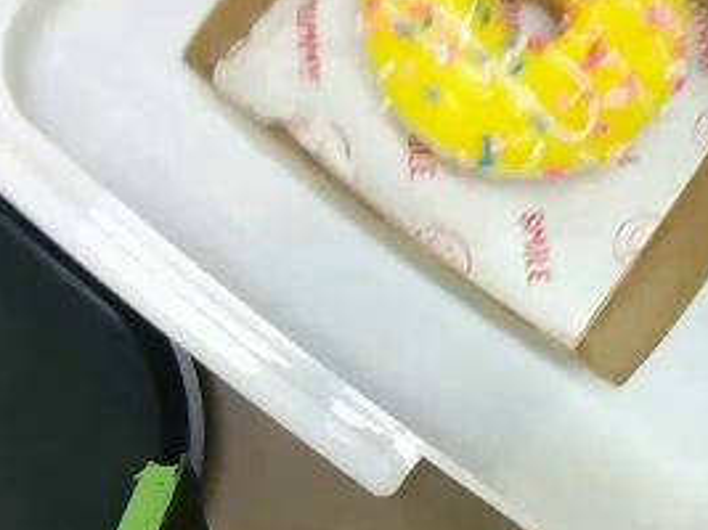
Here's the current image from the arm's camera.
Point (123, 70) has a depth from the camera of 11in.
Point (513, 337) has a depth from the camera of 11in.
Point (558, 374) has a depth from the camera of 11in.
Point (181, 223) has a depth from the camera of 10in.
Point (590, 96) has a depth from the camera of 9in.
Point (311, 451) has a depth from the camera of 11in.
